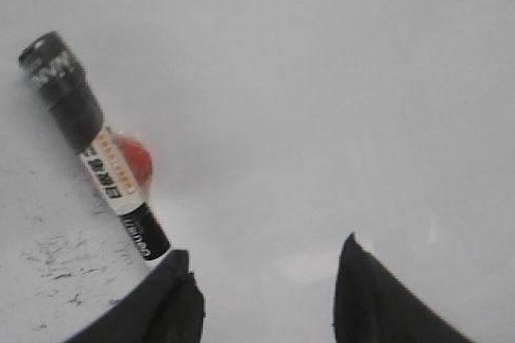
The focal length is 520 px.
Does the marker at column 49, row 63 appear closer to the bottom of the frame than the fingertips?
No.
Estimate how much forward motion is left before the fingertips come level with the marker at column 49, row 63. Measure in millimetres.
108 mm.
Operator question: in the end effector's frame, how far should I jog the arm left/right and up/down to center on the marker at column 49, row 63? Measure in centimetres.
Left 8.3 cm / up 3.9 cm.
